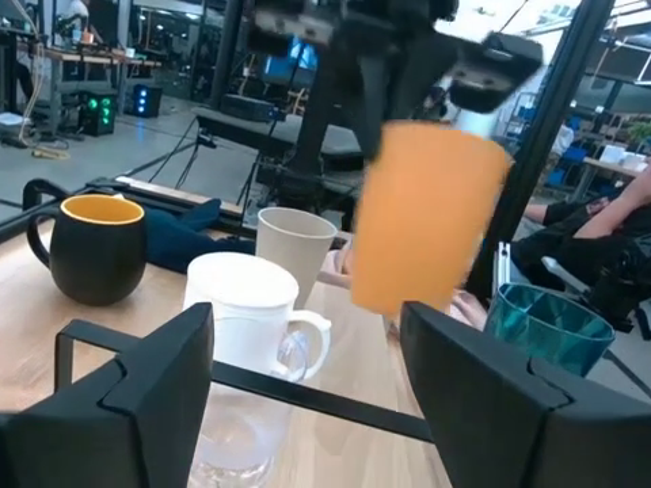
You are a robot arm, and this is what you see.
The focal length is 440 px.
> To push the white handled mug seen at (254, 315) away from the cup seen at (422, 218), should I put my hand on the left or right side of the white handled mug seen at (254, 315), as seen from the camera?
right
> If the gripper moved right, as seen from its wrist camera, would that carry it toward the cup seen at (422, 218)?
yes
